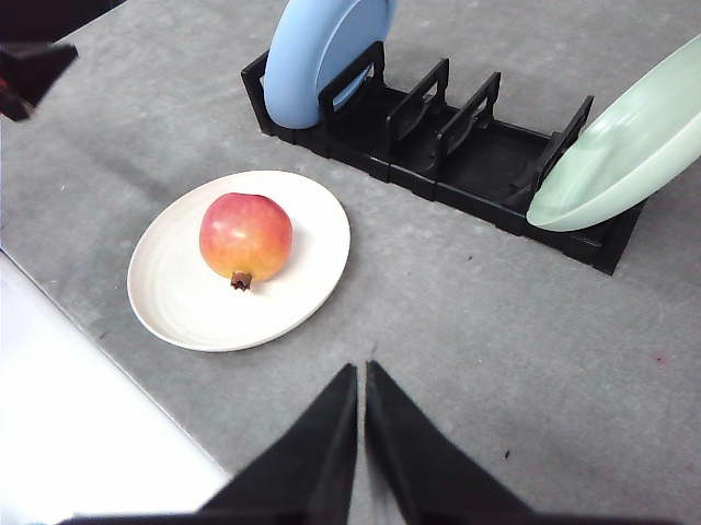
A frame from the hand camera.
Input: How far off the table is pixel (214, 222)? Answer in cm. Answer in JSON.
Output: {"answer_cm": 6.8}
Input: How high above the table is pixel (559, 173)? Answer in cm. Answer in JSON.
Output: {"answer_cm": 2.1}
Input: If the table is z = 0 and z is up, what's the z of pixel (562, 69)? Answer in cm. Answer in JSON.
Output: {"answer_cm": 0.0}
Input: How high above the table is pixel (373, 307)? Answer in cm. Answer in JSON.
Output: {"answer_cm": 0.0}
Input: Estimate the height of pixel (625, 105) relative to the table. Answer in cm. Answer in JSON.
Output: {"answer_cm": 5.6}
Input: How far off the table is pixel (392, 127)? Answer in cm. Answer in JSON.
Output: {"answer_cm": 5.8}
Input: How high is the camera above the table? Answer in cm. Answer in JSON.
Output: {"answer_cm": 36.0}
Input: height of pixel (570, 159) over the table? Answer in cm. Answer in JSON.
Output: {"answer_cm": 2.3}
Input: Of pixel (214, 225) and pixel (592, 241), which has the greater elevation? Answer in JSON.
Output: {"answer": "pixel (214, 225)"}
